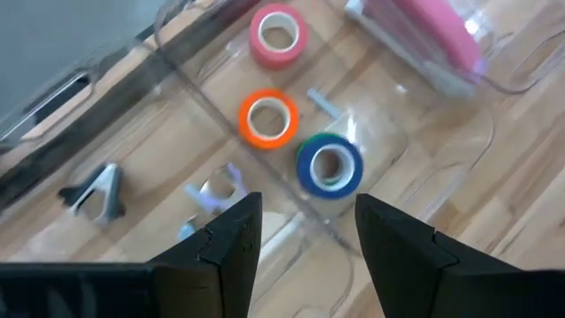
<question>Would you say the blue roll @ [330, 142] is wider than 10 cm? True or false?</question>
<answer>False</answer>
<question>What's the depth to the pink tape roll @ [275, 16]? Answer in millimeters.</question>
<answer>298 mm</answer>
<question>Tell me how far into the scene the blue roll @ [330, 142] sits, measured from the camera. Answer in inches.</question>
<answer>10.7 in</answer>
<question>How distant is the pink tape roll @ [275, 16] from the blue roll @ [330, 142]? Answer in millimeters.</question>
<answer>146 mm</answer>
